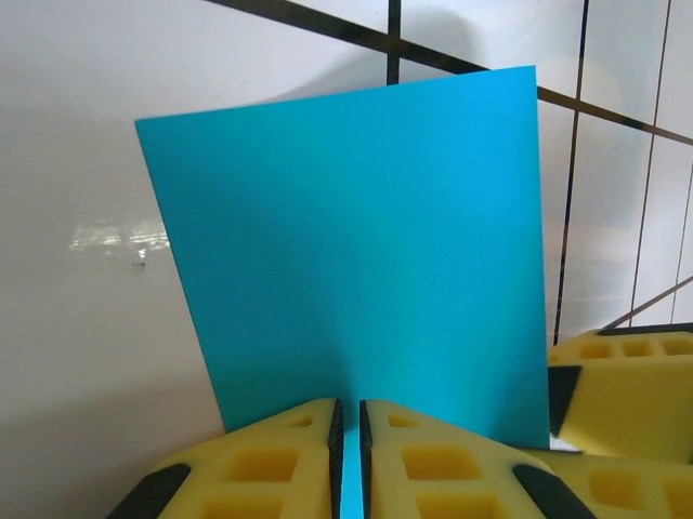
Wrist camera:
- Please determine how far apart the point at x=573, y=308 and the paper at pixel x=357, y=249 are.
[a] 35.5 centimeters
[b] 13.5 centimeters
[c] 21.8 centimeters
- b
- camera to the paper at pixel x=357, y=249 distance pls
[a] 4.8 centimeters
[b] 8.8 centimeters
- b
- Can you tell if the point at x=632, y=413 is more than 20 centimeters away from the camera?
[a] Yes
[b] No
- b
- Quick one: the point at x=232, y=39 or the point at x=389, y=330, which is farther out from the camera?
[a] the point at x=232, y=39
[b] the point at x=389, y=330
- b
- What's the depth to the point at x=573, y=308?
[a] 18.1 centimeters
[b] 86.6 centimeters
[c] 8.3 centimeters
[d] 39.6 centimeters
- a
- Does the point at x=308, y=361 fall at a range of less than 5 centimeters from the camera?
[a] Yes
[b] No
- b
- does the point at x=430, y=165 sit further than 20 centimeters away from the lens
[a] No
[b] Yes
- a
